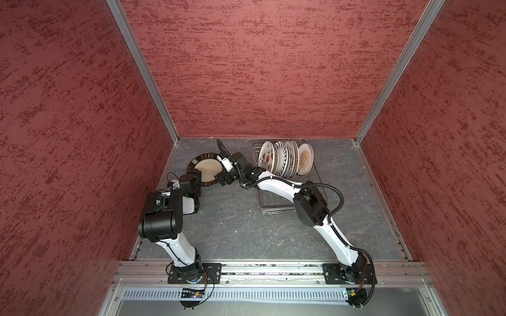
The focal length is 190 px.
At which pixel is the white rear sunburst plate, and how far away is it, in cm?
(306, 156), 101.1 cm
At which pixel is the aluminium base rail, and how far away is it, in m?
(232, 274), 0.765 m
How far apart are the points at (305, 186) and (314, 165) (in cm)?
37.6
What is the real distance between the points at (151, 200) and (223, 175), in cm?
36.2
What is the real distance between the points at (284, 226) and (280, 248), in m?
0.099
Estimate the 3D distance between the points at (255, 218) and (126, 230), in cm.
55.2
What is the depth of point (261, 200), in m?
0.944
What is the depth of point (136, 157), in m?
0.886
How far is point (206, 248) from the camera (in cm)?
81.5
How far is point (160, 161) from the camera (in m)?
1.099
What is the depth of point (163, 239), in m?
0.510
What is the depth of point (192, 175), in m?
0.801
